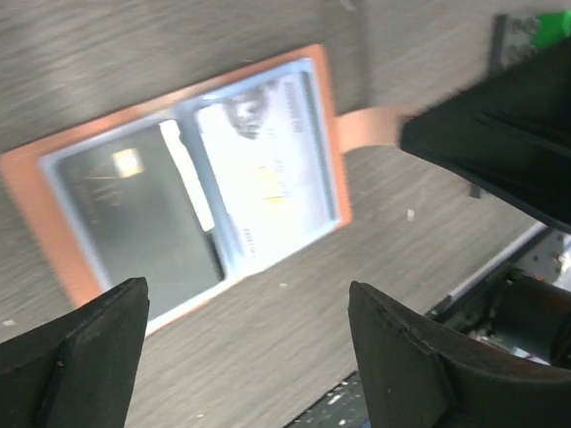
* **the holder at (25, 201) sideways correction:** left 3 inches
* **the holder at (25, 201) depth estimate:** 7 inches
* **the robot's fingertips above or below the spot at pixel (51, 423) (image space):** above
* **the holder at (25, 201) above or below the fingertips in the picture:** above
